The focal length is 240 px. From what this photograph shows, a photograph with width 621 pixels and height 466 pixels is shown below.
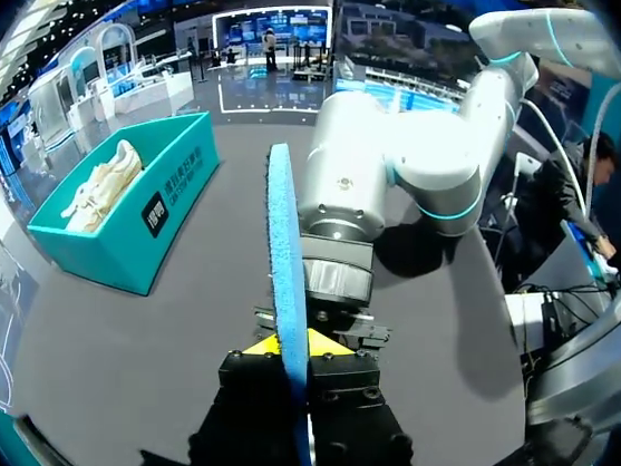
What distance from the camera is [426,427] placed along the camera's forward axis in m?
0.19

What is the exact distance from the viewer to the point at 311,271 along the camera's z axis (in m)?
0.16

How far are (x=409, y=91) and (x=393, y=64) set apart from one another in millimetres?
307

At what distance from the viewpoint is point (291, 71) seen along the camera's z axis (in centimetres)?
487.8

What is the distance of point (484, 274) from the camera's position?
0.34 m

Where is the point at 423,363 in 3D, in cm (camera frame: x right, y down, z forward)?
(14.8, 16.9, 24.8)

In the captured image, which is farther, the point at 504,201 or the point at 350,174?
the point at 504,201

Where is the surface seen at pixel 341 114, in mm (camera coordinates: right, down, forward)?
(36, -139, 251)

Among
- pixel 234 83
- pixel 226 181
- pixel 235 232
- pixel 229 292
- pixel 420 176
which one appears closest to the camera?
pixel 420 176

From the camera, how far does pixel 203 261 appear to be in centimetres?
34.5

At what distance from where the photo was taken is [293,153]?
58.1cm

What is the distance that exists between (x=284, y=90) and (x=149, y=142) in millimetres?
4381

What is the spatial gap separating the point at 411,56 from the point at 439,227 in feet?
7.12

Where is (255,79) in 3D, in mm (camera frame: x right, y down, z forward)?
(-1261, -3600, 4578)

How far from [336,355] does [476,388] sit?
0.989 ft

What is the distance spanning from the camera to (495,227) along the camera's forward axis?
1.44 metres

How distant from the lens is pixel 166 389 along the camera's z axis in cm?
20.7

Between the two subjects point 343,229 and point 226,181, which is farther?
point 226,181

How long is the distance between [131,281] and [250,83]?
5.49m

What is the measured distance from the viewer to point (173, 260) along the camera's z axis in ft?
1.12

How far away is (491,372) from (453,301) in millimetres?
137

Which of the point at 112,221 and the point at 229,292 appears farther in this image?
the point at 229,292

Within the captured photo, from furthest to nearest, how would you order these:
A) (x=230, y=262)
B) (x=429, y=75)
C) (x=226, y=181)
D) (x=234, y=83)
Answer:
(x=234, y=83)
(x=429, y=75)
(x=226, y=181)
(x=230, y=262)
